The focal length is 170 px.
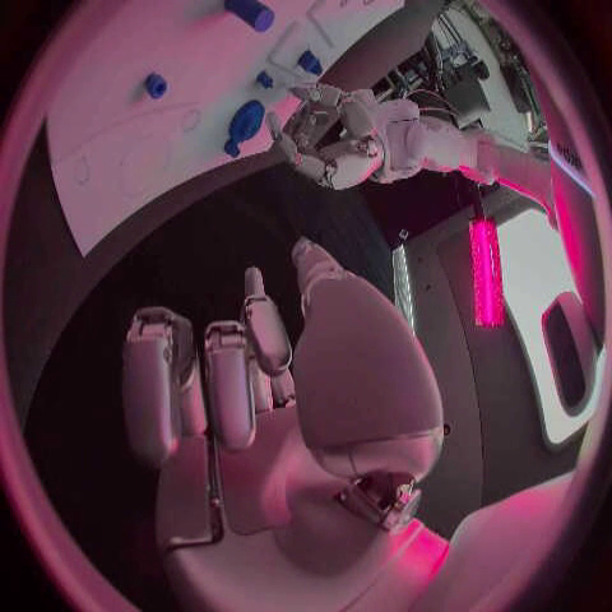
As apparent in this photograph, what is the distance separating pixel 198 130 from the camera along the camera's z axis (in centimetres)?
13.6

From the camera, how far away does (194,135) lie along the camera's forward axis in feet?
0.452

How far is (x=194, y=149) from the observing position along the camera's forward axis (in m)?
0.156

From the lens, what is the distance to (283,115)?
24.9 centimetres

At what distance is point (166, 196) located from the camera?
19.6cm

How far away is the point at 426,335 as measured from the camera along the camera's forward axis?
1781 mm

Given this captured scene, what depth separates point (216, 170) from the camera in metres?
0.285

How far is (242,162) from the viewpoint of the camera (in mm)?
345

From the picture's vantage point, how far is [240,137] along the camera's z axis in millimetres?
195
